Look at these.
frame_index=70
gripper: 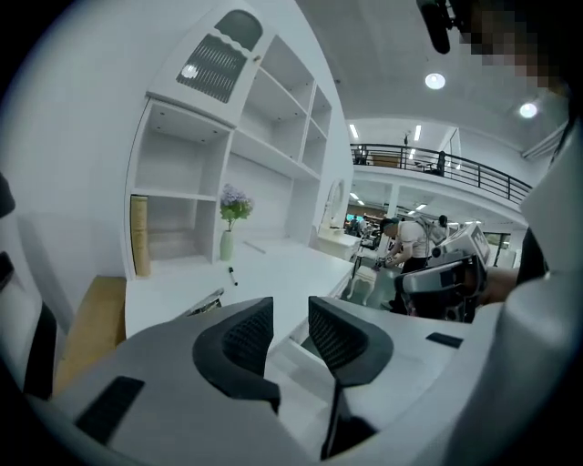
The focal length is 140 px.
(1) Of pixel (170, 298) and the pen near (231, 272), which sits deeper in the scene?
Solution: pen near (231, 272)
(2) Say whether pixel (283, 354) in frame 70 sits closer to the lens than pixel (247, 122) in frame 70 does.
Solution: Yes
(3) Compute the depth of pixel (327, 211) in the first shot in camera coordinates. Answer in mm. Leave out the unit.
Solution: 1895
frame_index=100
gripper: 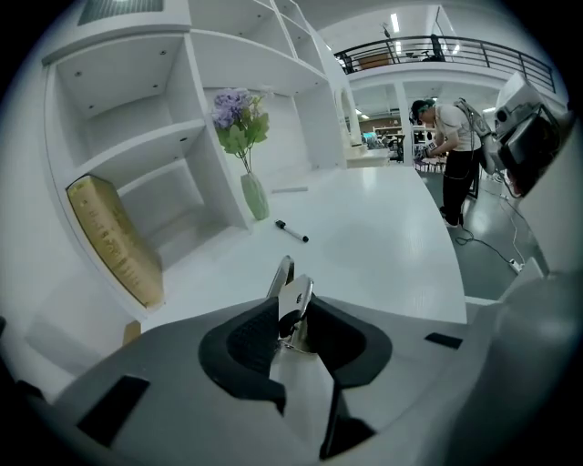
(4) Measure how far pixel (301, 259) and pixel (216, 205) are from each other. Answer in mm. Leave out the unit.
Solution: 295
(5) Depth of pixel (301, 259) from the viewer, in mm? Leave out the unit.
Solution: 203
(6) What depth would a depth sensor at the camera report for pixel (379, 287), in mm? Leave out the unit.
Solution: 132
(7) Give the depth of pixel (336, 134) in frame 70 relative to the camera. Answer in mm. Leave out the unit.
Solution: 1588
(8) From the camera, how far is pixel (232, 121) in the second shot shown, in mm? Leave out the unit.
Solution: 213
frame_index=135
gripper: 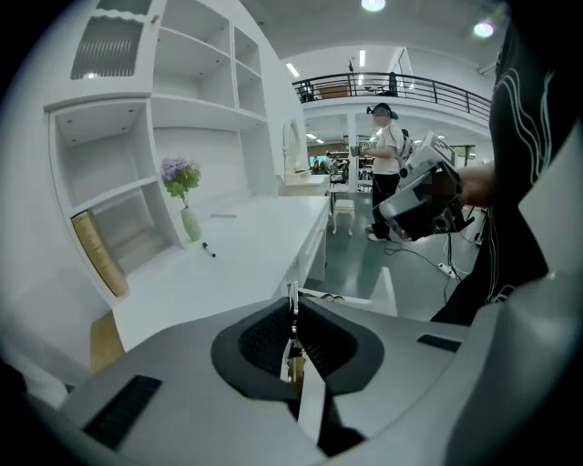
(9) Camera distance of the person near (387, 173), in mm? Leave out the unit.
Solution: 1226
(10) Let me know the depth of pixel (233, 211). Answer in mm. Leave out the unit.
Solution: 754
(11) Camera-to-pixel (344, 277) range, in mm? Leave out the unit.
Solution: 1251
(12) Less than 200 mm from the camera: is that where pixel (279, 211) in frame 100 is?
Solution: No
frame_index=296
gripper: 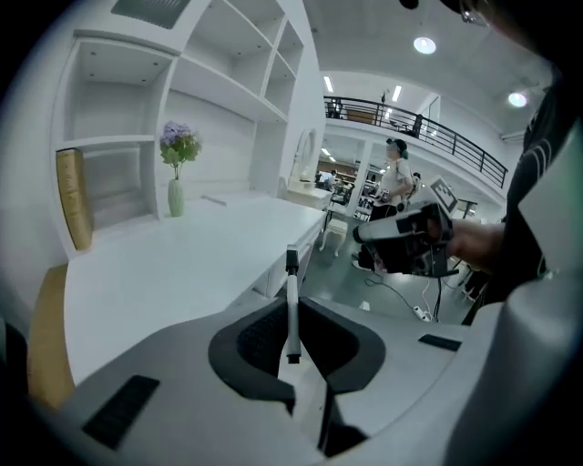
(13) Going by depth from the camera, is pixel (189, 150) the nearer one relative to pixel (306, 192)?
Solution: Yes
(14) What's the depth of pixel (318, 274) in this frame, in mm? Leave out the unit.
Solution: 1499
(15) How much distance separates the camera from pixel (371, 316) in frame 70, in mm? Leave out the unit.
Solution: 58
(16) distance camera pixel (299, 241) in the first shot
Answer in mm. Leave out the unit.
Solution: 1120
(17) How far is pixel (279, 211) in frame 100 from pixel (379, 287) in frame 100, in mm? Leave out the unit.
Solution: 322
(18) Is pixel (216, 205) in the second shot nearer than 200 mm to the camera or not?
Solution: No
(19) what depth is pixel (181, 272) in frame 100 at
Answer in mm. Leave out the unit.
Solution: 246
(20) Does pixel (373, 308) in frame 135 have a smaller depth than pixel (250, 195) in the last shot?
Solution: Yes
